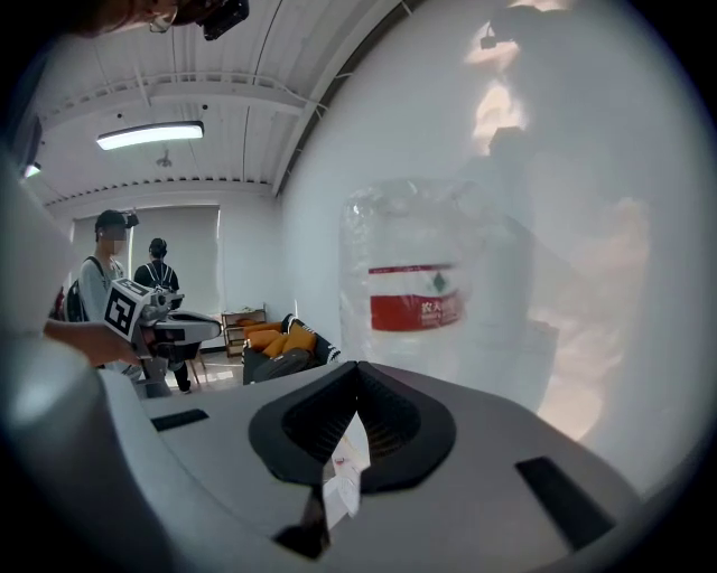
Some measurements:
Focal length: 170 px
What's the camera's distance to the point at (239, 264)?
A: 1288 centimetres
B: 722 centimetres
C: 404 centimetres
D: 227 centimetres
D
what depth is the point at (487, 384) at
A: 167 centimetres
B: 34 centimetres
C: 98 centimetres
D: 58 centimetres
B
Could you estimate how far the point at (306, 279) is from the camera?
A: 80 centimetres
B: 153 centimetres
B
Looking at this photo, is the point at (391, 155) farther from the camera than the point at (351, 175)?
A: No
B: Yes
A
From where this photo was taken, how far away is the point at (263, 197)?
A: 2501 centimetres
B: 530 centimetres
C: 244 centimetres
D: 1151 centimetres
C
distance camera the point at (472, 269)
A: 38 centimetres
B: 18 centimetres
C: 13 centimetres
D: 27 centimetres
A
